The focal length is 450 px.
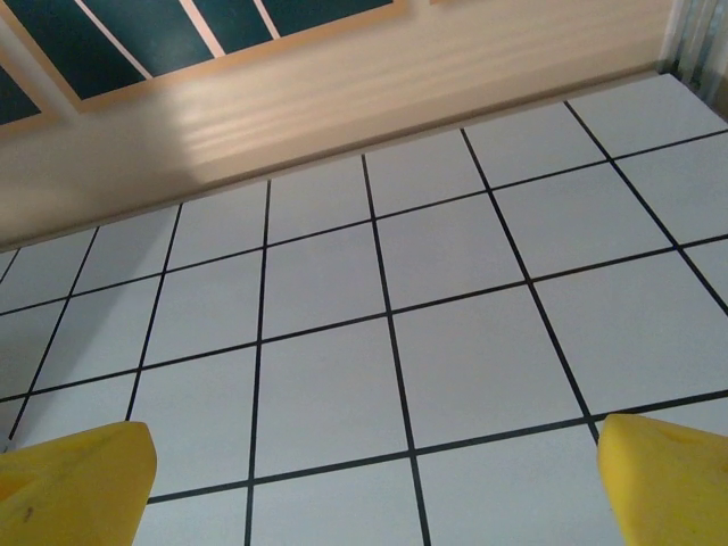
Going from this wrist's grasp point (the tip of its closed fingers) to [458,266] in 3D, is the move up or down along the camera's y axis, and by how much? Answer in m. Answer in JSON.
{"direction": "up", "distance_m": 0.043}

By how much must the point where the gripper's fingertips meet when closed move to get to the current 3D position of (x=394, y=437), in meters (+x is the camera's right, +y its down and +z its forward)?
(0.016, 0.061, 0.174)

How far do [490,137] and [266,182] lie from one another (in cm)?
22.5

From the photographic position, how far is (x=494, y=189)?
14.82 inches

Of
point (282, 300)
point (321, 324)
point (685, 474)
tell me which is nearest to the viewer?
point (685, 474)

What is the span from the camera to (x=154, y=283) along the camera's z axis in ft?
1.33

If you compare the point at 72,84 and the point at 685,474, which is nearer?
the point at 685,474

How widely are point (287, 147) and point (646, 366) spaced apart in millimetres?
383

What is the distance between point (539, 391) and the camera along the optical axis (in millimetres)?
262

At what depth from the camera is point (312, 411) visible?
0.29 m

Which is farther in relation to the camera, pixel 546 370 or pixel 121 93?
pixel 121 93

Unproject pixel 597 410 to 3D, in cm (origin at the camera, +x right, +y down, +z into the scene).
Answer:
(13.0, 7.4, 24.8)

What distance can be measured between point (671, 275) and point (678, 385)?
0.255 feet

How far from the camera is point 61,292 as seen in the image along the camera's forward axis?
0.43 meters

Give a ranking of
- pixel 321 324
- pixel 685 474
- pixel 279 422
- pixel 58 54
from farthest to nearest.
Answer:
pixel 58 54
pixel 321 324
pixel 279 422
pixel 685 474

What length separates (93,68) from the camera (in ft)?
1.33

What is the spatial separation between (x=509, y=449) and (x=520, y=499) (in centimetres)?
2.6

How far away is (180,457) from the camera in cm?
29.2

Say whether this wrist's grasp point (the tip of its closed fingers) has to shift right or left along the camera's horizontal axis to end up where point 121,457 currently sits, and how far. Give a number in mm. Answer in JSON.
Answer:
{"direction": "left", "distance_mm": 47}

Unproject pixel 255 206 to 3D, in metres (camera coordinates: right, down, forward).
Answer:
(-0.106, -0.070, 0.441)

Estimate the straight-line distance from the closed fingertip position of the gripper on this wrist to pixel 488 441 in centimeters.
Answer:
18.3

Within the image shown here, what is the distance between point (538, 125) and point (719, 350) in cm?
24.6

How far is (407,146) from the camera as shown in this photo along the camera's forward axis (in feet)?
1.45

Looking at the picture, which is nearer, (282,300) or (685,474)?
(685,474)

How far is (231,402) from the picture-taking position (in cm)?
30.9

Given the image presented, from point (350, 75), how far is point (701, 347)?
0.36 m

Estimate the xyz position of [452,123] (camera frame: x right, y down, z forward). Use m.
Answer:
(0.093, -0.162, 0.472)
